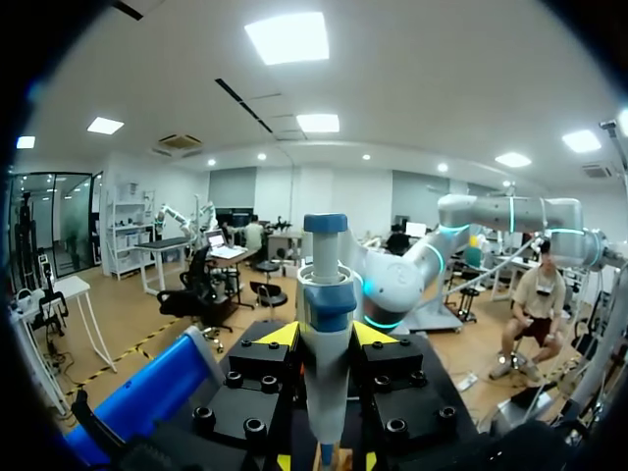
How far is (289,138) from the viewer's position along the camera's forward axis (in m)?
3.57

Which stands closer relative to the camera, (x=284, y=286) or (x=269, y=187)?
(x=284, y=286)

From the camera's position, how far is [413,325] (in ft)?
6.63

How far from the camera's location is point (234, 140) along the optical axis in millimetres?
3401

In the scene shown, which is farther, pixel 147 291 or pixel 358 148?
pixel 358 148

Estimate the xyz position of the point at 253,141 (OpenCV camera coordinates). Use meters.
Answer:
(-1.388, -2.044, 3.577)

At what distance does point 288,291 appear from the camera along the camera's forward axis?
10.331 feet

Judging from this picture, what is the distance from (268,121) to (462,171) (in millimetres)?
4411

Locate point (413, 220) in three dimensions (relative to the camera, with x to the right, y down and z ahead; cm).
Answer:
(239.4, -67.5, 520.4)

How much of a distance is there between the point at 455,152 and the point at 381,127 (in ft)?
5.65

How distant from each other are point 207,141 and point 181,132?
702mm

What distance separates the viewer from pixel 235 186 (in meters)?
5.37

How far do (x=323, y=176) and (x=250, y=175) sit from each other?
2.03m

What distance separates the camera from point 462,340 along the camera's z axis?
1741mm

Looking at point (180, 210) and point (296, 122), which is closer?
point (296, 122)

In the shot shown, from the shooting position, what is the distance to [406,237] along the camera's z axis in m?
4.25

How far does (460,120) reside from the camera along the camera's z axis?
6.483 feet
